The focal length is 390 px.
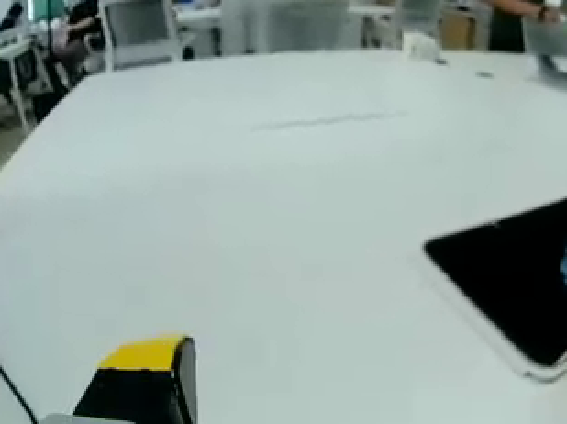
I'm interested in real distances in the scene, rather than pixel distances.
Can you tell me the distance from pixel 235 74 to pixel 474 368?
0.83 meters

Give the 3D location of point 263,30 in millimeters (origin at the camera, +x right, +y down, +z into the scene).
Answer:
(-131, -811, 1655)

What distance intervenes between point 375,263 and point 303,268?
0.06 meters

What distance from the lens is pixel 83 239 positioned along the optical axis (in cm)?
35.8

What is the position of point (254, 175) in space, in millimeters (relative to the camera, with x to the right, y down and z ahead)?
(-35, -41, 453)

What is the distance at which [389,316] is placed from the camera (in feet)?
0.86

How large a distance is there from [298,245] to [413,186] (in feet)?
0.52

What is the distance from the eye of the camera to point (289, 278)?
304 millimetres

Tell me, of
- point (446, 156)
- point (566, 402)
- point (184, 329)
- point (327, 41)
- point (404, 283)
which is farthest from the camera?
point (327, 41)

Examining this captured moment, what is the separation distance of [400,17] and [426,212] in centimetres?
290.9

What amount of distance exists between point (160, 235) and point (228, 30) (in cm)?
232.2

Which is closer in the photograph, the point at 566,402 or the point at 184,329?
the point at 566,402

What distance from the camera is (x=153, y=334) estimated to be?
26.1 centimetres

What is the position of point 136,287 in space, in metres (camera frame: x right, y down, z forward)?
(-0.124, 0.062, 0.302)

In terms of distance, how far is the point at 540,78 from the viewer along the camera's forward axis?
0.90m

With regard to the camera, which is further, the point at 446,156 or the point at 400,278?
the point at 446,156

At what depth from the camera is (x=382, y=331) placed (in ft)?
0.82

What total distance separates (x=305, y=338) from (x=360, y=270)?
0.265 ft

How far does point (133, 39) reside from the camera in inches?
74.41

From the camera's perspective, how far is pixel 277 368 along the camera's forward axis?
234 millimetres

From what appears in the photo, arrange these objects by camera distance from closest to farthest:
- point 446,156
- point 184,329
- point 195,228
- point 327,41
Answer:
point 184,329 → point 195,228 → point 446,156 → point 327,41

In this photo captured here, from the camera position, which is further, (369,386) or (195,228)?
(195,228)

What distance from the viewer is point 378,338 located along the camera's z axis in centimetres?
24.6
